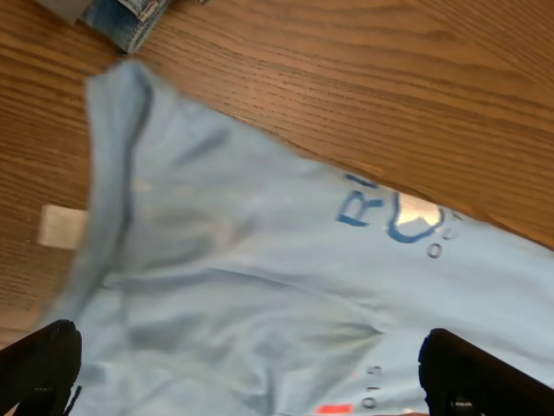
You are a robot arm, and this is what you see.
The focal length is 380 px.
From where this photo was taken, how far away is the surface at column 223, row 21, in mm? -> It's 239 mm away.
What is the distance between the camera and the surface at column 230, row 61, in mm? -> The depth is 246 mm.
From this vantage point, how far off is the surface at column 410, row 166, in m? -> About 0.313 m.
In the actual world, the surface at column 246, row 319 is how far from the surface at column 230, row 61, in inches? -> My estimate is 7.2 in.
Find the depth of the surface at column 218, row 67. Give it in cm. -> It's 24.4 cm away.
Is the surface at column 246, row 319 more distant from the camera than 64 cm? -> No
